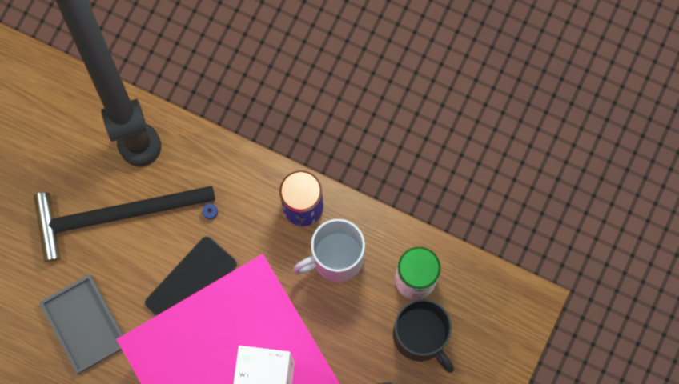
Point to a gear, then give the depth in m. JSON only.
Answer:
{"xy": [210, 214], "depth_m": 2.133}

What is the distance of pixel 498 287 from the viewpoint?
2121 millimetres

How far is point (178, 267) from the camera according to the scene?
6.964 ft

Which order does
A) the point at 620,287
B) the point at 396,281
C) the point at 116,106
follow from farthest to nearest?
the point at 620,287, the point at 396,281, the point at 116,106

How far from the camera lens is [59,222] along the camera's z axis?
6.963ft

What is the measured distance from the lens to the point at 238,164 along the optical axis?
2168 millimetres

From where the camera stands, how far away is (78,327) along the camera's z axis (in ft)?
6.916

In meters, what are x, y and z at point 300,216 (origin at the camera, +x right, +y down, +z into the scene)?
(-0.061, 0.038, 2.060)

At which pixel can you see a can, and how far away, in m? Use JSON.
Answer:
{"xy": [301, 198], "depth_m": 2.030}

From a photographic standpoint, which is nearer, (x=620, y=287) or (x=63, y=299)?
(x=63, y=299)

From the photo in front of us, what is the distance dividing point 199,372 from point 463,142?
1324 millimetres

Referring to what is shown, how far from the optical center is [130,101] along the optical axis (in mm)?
2005

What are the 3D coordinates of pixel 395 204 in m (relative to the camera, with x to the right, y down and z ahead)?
(0.129, 0.028, 3.012)

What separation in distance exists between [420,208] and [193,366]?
48.27 inches

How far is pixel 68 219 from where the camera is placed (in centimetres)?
212.3

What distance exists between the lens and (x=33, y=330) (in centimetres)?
211.1

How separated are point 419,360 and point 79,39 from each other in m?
0.728

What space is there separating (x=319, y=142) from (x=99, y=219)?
0.992 metres
